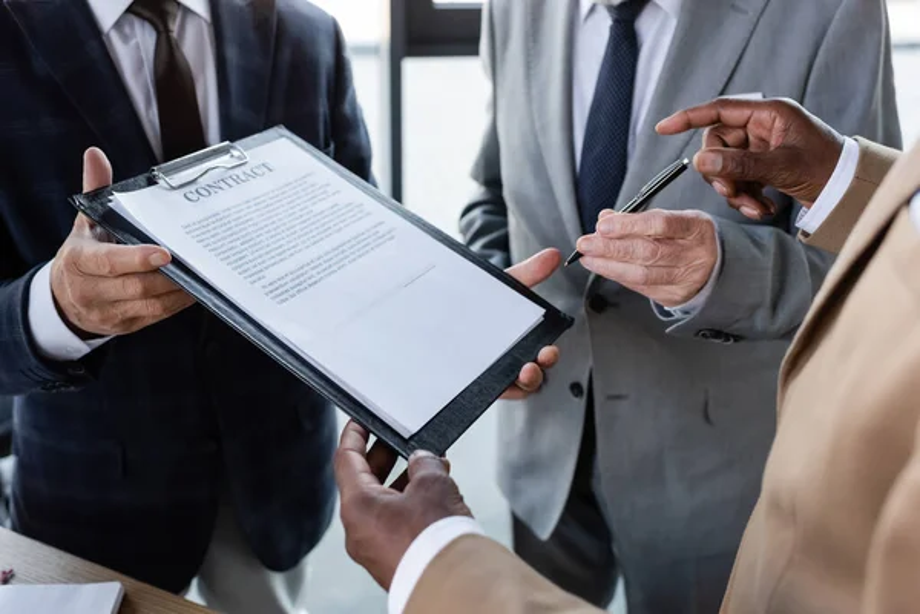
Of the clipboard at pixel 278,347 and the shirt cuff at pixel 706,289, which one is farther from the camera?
shirt cuff
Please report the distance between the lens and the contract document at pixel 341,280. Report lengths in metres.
0.837
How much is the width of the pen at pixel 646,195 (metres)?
0.012
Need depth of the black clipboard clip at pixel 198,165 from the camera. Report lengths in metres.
0.864
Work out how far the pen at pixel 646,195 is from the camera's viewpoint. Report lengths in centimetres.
91.8
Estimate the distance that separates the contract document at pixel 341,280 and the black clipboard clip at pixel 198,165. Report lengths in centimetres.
15.2
